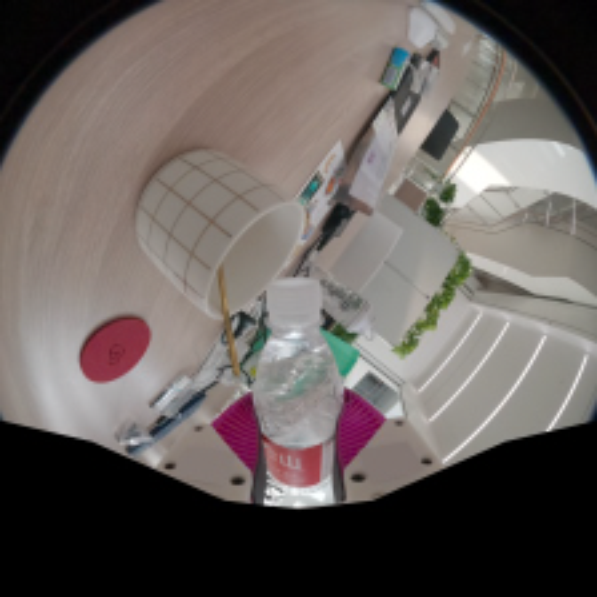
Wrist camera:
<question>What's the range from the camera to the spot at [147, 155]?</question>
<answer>About 0.095 m</answer>
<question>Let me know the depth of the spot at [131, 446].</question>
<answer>About 0.296 m</answer>
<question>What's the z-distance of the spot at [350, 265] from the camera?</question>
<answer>About 1.039 m</answer>
